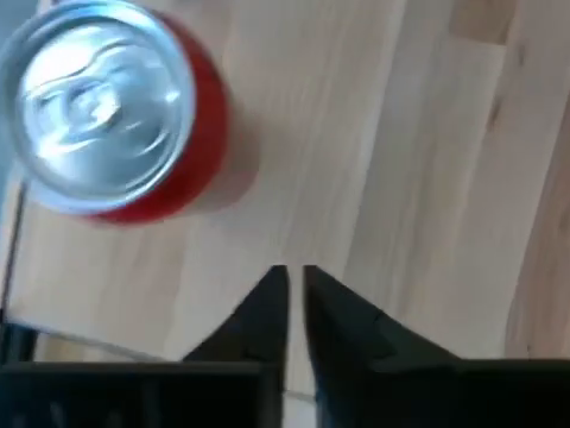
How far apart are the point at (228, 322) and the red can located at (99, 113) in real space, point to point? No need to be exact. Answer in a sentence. It's about 11cm.
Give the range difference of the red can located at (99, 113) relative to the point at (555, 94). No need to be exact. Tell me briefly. Something like -11cm.
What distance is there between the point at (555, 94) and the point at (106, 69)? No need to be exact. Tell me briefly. Best guess: 26cm.
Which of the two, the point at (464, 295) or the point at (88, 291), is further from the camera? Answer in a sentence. My answer is the point at (464, 295).
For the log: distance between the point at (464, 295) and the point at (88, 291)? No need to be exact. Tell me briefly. Straight line: 24cm.
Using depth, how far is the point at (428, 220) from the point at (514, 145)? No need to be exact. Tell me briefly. Roughly 7cm.
